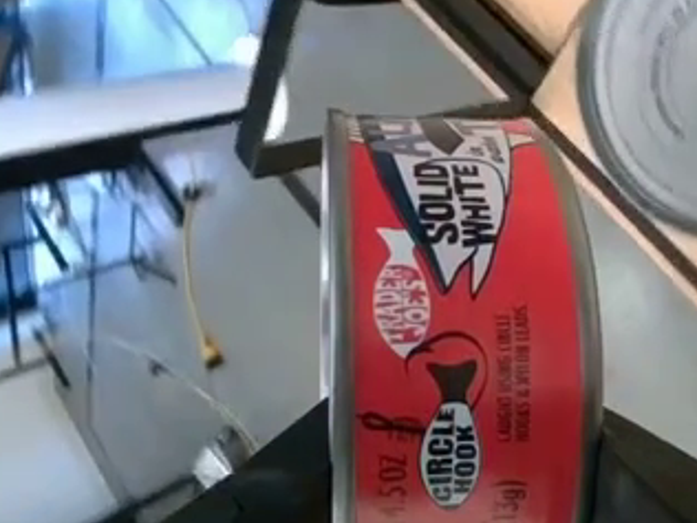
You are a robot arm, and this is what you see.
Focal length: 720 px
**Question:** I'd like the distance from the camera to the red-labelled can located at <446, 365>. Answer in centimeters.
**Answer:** 8.7 cm

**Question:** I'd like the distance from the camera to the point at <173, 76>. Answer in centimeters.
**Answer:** 188.6 cm

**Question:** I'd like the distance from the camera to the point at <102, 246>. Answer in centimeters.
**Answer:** 353.1 cm

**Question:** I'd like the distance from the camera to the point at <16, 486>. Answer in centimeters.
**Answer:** 417.4 cm

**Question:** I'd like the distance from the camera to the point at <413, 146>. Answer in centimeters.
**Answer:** 10.1 cm

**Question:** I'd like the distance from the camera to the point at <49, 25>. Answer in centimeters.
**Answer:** 316.4 cm

